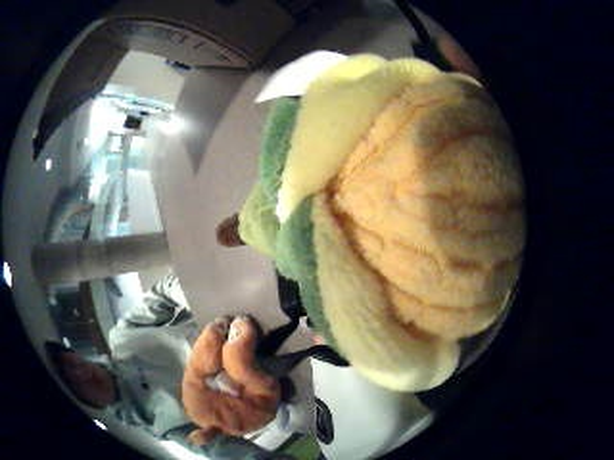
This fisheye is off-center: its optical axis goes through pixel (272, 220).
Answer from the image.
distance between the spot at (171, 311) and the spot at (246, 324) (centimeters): 48.8
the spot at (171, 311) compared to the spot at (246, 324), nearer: spot at (246, 324)
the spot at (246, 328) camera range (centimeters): 9.6
